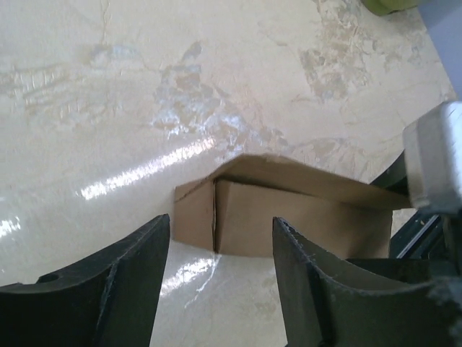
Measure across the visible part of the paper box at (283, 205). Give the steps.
Actual size ~ 19.9 cm
Edges: (175, 204), (405, 207)
Size in the image = sqrt((405 - 175)**2 + (207 - 204)**2) = 230 px
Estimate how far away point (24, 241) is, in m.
0.211
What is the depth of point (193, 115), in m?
0.296
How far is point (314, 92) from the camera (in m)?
0.386
